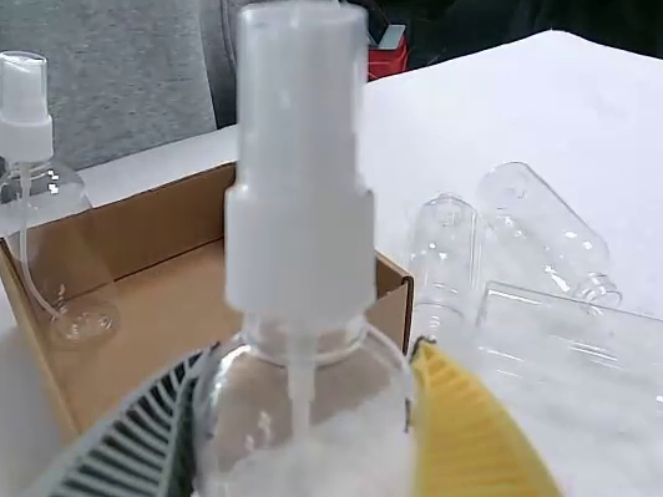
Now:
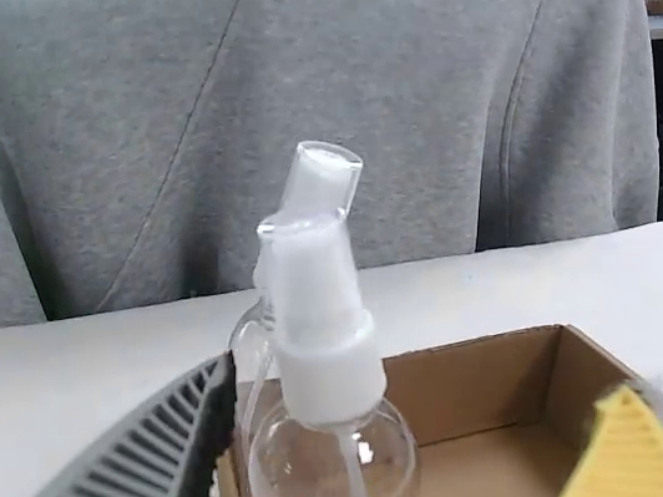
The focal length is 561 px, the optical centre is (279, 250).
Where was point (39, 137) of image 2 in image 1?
out of view
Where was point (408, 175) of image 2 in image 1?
[144, 73]
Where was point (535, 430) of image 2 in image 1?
hidden
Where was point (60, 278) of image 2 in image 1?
out of view
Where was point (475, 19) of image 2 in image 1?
out of view
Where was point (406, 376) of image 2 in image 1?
[138, 210]
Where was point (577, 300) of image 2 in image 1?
hidden
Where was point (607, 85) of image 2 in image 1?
out of view
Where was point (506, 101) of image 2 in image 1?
[213, 4]
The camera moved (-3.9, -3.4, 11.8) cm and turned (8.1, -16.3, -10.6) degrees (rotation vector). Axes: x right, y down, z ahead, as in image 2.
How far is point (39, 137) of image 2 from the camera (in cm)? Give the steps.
Match in image 1: out of view, so can't triangulate
Depth ~ 34.4 cm
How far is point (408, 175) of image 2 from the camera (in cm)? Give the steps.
Match in image 1: (144, 73)
Lens distortion: small
With the camera's turn undone = (144, 73) rotated by (-8.1, 16.3, 10.6) degrees = (333, 154)
Disparity in x = 333 - 408 = -75 px
Pixels from centre = 333 - 279 = 54 px
Depth = (focal length * move right - pixels from centre * move ahead) / disparity = (561 * (-3.9) - 54 * 11.8) / (-75) = (-2187.9 - 637.2) / (-75) = -2825.1 / (-75) = 37.7 cm
